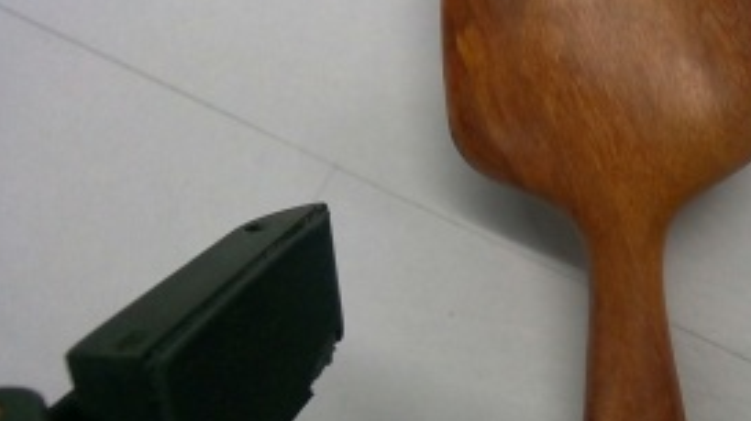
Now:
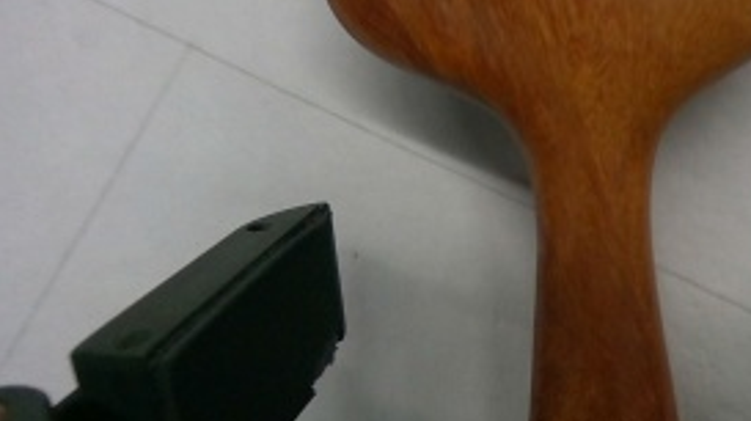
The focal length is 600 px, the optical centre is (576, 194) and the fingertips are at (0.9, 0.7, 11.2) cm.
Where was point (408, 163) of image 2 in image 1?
[490, 249]
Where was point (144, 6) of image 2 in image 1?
[304, 140]
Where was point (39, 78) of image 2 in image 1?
[229, 187]
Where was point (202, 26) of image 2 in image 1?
[344, 152]
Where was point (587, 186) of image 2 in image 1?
[623, 259]
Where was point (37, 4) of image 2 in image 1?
[231, 138]
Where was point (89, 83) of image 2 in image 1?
[262, 192]
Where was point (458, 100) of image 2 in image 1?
[538, 207]
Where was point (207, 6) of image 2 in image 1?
[349, 139]
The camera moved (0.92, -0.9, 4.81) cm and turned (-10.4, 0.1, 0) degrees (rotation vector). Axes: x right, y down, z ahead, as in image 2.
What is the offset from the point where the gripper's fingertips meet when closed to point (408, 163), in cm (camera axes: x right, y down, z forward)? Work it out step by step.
Match in image 1: (490, 249)
Lens distortion: small
Without the rotation = (490, 249) rotated by (10.4, -0.1, 0) degrees = (489, 140)
Disparity in x = 489 - 408 = 81 px
Pixels from centre = 489 - 576 = -87 px
Depth = (focal length * move right - pixels from centre * move ahead) / disparity = (600 * 0.92 - (-87) * 4.81) / 81 = (552 - (-418.47)) / 81 = 970.47 / 81 = 12.0 cm
Right of the camera = (x - centre x) * depth / focal length = (408 - 576) * 12.0 / 600 = -3.4 cm
Down from the camera = (y - centre y) * depth / focal length = (163 - 194) * 12.0 / 600 = -0.6 cm
From the fingertips = (right, down, depth) - fingertips = (-3.4, -0.6, 12.0) - (0.9, 0.7, 11.2) = (-4.3, -1.3, 0.8) cm
Is that point where the fingertips would close? maybe
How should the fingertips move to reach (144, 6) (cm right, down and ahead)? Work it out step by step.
Match in image 1: (304, 140)
Lens distortion: small
Without the rotation = (304, 140) rotated by (10.4, -0.1, 0) degrees = (294, 27)
Disparity in x = 294 - 144 = 150 px
Pixels from centre = 294 - 576 = -282 px
Depth = (focal length * move right - pixels from centre * move ahead) / disparity = (600 * 0.92 - (-282) * 4.81) / 150 = (552 - (-1356.42)) / 150 = 1908.42 / 150 = 12.7 cm
Right of the camera ~ -9.3 cm
Down from the camera ~ -4.0 cm
From the fingertips = (right, down, depth) - fingertips = (-9.3, -4.0, 12.7) - (0.9, 0.7, 11.2) = (-10.2, -4.7, 1.5) cm
Is that point where the fingertips would close? no
